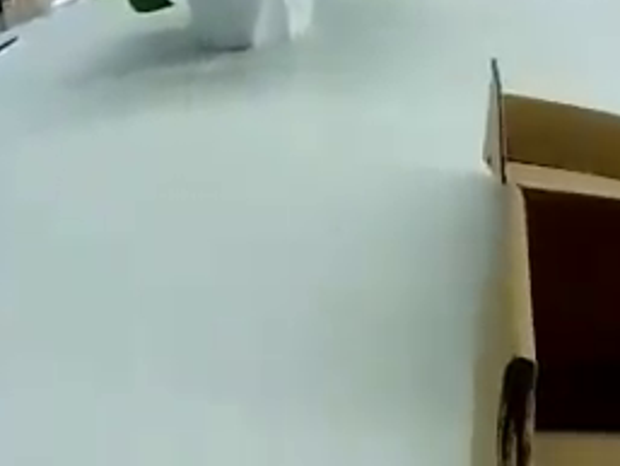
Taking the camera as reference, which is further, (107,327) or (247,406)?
(107,327)

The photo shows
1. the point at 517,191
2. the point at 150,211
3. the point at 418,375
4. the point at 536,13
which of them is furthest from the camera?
the point at 536,13

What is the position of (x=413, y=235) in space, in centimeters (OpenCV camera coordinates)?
(5.4, 0.1, 26.1)

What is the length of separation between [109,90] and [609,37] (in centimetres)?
55.7

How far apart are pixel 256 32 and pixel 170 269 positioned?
0.320 m

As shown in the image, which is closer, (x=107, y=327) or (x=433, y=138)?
(x=107, y=327)

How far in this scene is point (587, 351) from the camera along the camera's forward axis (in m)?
0.147

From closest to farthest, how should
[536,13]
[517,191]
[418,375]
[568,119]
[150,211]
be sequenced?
[517,191], [418,375], [568,119], [150,211], [536,13]

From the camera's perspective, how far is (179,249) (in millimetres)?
278

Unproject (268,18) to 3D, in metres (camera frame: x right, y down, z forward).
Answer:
(-0.057, -0.218, 0.494)

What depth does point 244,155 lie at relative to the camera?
1.121 ft

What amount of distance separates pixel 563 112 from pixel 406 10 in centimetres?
38.8

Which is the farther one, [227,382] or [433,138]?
[433,138]

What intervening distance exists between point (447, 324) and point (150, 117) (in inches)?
12.45

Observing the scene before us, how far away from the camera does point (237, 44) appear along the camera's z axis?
513 millimetres

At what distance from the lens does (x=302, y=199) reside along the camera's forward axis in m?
0.296

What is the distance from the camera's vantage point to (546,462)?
0.142 meters

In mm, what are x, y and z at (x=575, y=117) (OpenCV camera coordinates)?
(131, -65, 234)

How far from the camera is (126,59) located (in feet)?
1.815

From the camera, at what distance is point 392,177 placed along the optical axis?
0.302 meters

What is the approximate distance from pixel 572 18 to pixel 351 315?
21.81 inches

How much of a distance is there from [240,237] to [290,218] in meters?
0.030

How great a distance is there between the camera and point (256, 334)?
0.744 feet
